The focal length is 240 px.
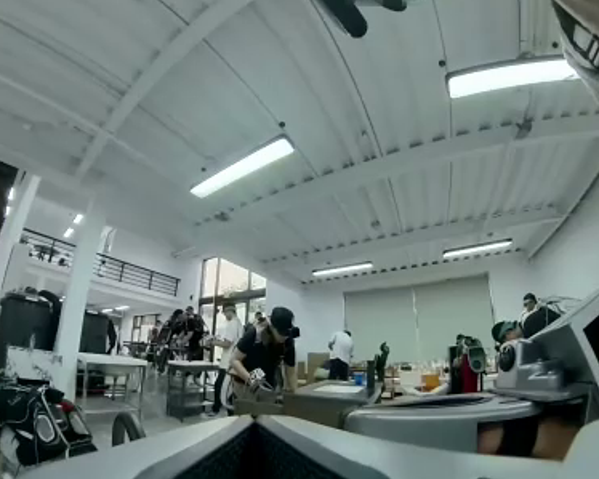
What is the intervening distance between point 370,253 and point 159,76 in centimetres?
376.0

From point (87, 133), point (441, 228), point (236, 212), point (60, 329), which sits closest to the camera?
point (60, 329)

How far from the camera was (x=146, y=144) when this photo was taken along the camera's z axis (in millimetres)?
2142

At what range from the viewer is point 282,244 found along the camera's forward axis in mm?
4306

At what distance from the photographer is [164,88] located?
167.3 centimetres

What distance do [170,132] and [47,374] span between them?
235.9 centimetres

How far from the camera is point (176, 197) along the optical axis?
2953 mm

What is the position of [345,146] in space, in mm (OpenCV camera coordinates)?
(454, -915, 2399)

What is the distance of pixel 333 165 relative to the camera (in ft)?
8.676

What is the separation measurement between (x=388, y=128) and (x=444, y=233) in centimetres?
226.7

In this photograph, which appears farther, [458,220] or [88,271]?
[458,220]

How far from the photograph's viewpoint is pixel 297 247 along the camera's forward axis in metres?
4.437

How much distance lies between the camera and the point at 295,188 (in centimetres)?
289.7

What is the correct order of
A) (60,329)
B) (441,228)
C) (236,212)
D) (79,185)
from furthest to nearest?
(441,228) → (236,212) → (79,185) → (60,329)

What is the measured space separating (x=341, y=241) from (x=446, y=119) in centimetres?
255.1

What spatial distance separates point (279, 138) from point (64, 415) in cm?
242.4

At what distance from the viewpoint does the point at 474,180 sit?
276.9 cm

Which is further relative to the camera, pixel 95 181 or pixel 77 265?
pixel 95 181

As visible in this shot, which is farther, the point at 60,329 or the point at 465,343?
the point at 465,343

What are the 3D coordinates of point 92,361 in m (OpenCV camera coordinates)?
(-1.926, 1.069, 1.555)

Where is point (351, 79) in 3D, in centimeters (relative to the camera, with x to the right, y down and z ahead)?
(41.5, -122.0, 175.4)

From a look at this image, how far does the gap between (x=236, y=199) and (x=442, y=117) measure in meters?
2.429

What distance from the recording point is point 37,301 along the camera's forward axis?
5.113ft
